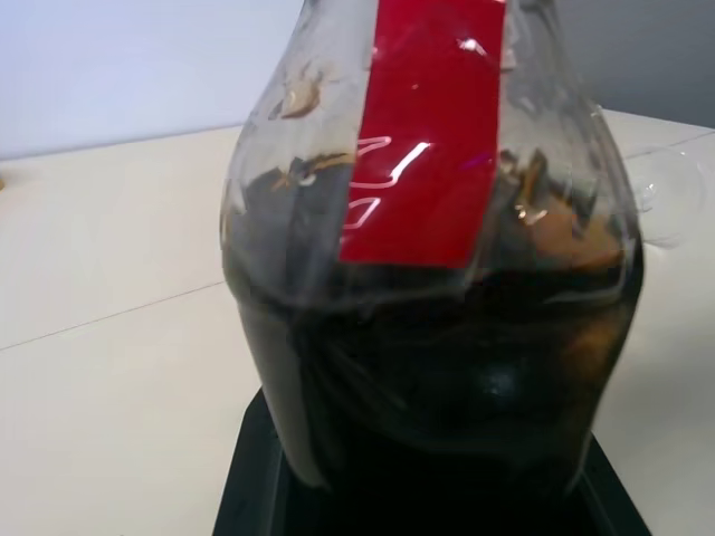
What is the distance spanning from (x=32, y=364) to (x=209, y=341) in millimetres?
85

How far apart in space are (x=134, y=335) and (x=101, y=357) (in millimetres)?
20

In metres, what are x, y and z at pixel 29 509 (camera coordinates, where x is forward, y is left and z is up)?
(0.154, 0.115, -0.084)

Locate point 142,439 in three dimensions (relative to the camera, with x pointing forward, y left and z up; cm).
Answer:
(17.9, 8.7, -6.9)

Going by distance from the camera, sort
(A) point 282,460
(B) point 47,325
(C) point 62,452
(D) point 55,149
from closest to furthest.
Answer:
(A) point 282,460, (C) point 62,452, (B) point 47,325, (D) point 55,149

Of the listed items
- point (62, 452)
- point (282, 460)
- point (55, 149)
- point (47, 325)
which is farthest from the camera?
point (55, 149)

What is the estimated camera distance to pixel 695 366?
20.7 centimetres

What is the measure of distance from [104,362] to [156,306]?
0.153 ft

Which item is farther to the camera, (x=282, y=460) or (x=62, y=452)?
(x=62, y=452)

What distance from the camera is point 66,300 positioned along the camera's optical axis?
0.260 metres

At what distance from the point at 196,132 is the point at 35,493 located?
0.521 meters

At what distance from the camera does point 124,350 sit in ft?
0.734

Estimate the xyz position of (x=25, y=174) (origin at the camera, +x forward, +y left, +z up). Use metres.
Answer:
(0.455, 0.345, 0.100)

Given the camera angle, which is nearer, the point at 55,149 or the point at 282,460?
the point at 282,460

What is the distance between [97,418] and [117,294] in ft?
0.325

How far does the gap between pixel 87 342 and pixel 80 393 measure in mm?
38

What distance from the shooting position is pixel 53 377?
20.7cm

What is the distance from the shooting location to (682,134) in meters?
0.540

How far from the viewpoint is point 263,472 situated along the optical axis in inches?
2.46

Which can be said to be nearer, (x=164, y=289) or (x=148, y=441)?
(x=148, y=441)

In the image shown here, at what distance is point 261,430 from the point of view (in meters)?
0.068

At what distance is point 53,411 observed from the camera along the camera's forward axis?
0.191m

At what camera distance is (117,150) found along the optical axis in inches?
20.64
